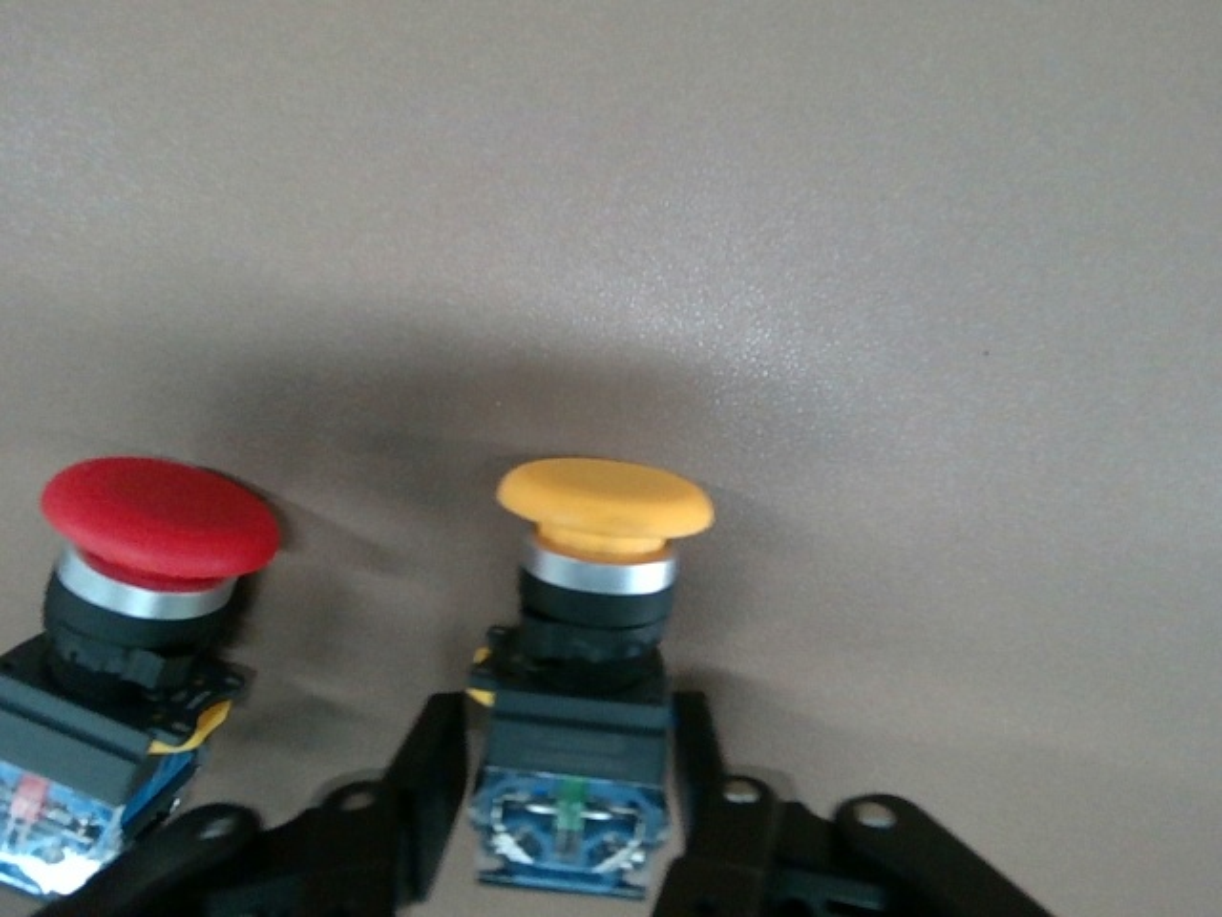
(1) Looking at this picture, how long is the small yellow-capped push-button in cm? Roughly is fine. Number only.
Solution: 4
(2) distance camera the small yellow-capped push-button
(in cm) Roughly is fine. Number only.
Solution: 13
